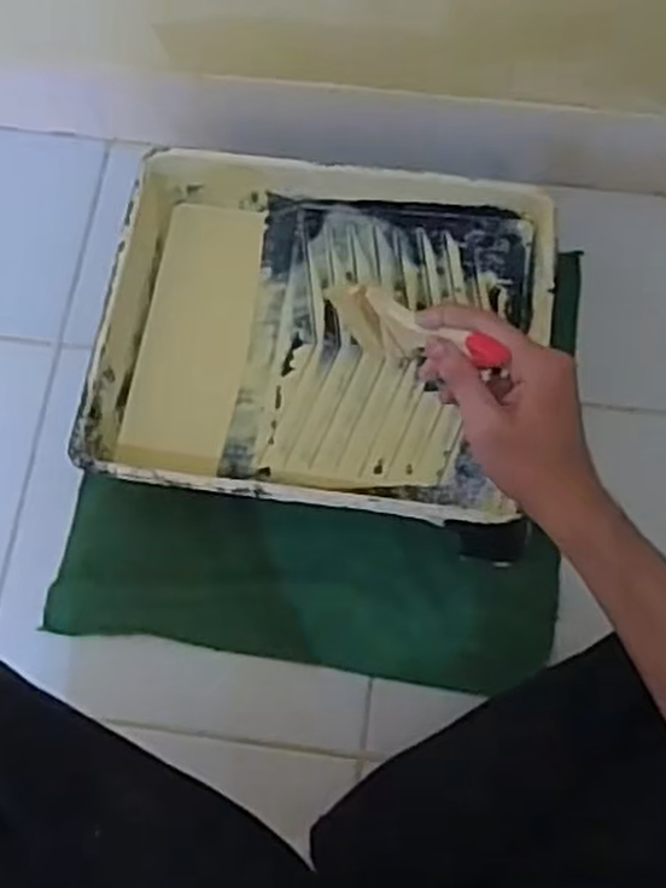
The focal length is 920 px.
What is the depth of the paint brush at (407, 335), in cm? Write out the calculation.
Opposite edges: (330, 289), (503, 367)
Real size across the line of sight ~ 12.0 cm
Apparent size = sqrt((503 - 330)**2 + (367 - 289)**2) = 190 px
Depth = focal length * real size / apparent size = 920 * 12.0 / 190 = 58.1 cm
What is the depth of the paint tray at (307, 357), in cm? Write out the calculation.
Opposite edges: (112, 278), (549, 339)
Real size across the line of sight ~ 35.6 cm
Apparent size = sqrt((549 - 112)**2 + (339 - 278)**2) = 441 px
Depth = focal length * real size / apparent size = 920 * 35.6 / 441 = 74.3 cm
